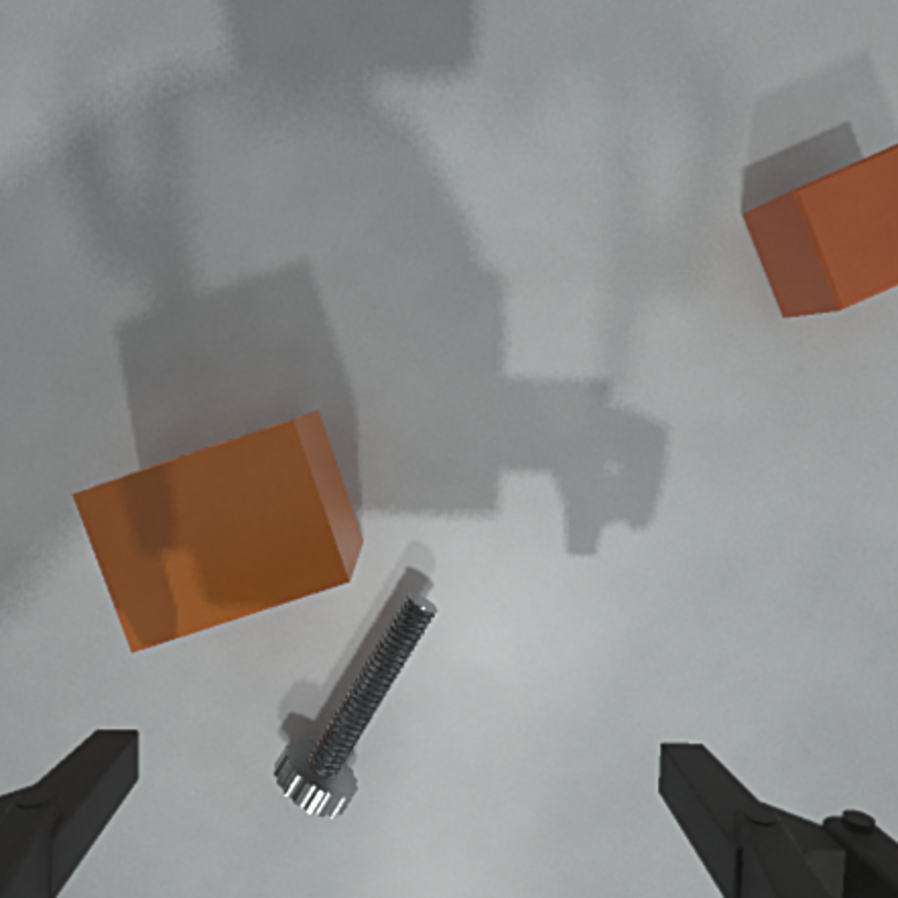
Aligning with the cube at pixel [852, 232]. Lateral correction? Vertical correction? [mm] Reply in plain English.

The in-plane displacement between the gripper axis and the cube at pixel [852, 232] amounts to 109 mm right and 110 mm up.

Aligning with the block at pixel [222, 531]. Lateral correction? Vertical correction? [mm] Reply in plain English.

The in-plane displacement between the gripper axis and the block at pixel [222, 531] amounts to 42 mm left and 38 mm up.

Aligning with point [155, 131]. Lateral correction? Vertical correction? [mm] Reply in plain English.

The in-plane displacement between the gripper axis and point [155, 131] amounts to 70 mm left and 144 mm up.

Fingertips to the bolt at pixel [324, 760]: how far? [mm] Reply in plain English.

The separation between the fingertips and the bolt at pixel [324, 760] measures 77 mm.

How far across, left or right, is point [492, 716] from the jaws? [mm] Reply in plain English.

Centering the tool tip on point [492, 716] calls for a sideways translation of 27 mm right.

